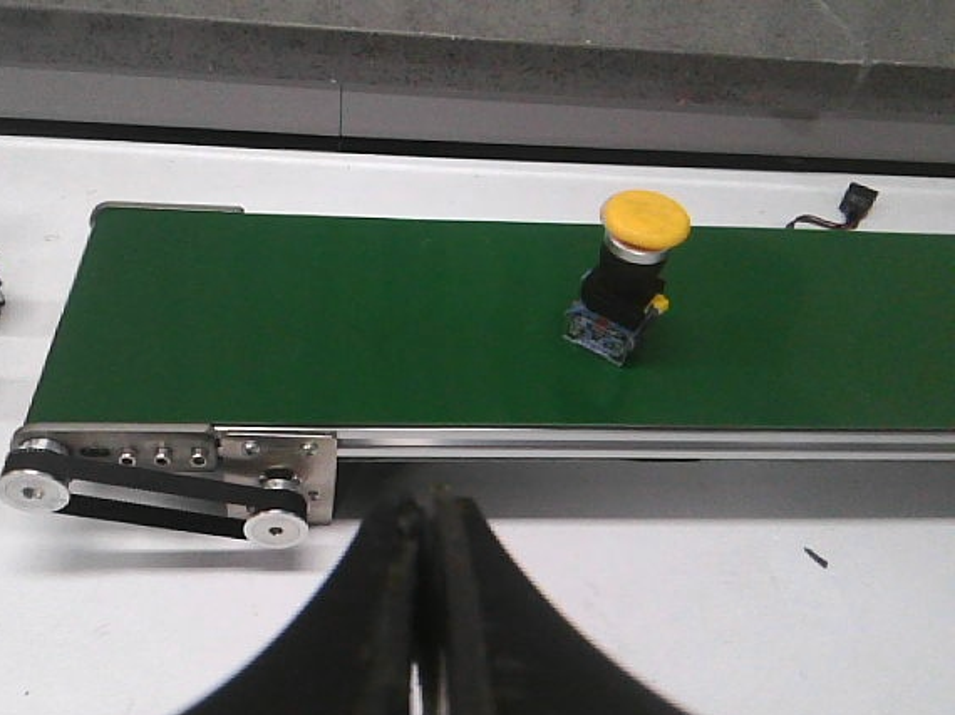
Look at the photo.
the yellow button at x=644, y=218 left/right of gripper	Right.
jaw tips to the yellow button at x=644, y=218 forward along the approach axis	10 in.
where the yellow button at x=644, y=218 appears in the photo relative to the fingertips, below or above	Above.
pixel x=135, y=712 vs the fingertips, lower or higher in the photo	Lower.
